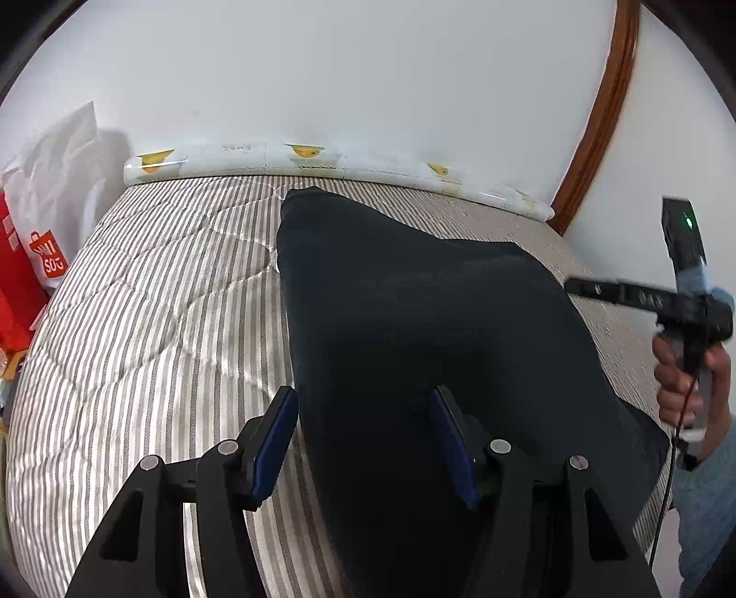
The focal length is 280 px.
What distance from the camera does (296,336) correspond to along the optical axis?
0.150m

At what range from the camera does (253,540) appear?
0.342ft

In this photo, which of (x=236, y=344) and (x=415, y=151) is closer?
(x=236, y=344)

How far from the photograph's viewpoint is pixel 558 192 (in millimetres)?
586

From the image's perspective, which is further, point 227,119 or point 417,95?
point 417,95

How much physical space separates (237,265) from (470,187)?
0.449 m

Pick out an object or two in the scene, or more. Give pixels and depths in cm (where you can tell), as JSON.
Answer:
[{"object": "striped mattress", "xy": [152, 313], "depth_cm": 17.7}, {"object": "white rolled cushion", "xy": [331, 161], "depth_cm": 38.0}, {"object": "dark navy folded garment", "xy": [423, 331]}]

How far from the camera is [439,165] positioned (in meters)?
0.473

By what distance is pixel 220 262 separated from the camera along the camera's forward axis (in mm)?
229

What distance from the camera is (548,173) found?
0.537m

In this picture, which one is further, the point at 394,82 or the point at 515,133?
the point at 515,133

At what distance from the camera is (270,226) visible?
281 millimetres

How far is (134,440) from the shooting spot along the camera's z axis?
116 mm

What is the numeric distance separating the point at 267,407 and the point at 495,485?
135mm

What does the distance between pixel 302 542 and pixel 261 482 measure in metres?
0.082

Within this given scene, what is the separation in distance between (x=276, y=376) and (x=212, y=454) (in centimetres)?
10.7

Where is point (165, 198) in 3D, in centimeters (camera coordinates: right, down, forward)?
(-26.6, -16.2, 28.4)

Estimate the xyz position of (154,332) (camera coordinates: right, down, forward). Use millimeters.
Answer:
(-156, 10, 168)
